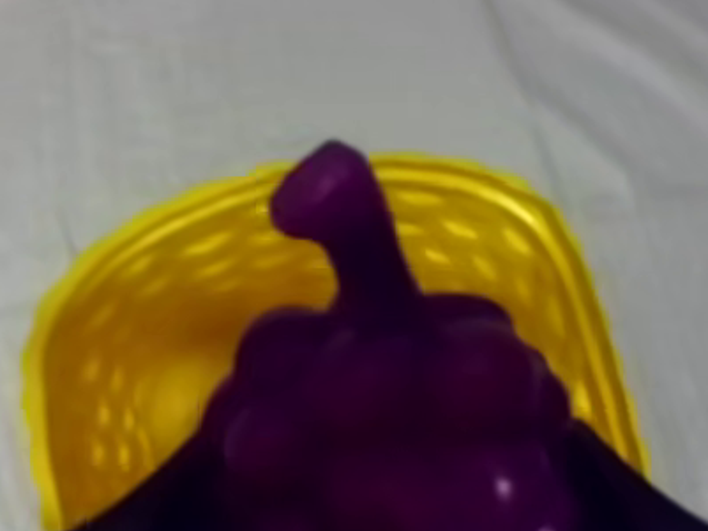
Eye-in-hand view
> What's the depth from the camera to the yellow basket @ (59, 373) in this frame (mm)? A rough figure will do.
~192 millimetres.
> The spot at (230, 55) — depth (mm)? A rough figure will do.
~339 millimetres.
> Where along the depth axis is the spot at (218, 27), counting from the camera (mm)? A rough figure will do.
~344 millimetres.
